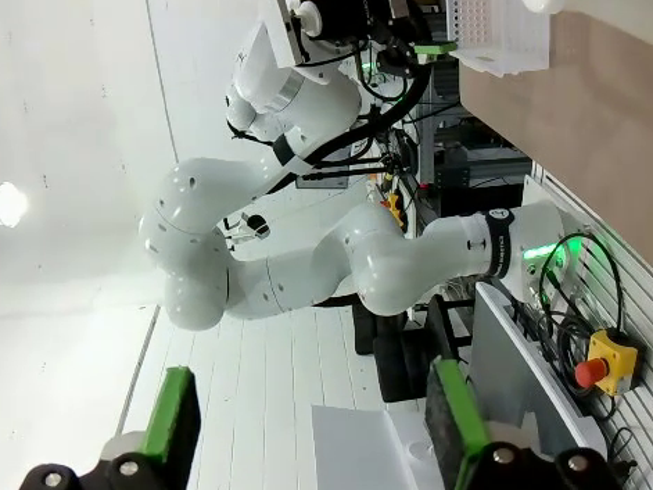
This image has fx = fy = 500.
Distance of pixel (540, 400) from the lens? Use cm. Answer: Estimated at 86.9 cm.
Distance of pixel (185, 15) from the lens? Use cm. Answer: Estimated at 332.8 cm.
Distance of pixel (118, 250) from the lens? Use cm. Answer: Estimated at 392.6 cm.
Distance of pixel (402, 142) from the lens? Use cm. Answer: Estimated at 202.8 cm.
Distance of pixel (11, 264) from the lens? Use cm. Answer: Estimated at 370.9 cm.
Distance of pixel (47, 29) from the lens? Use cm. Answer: Estimated at 314.0 cm.
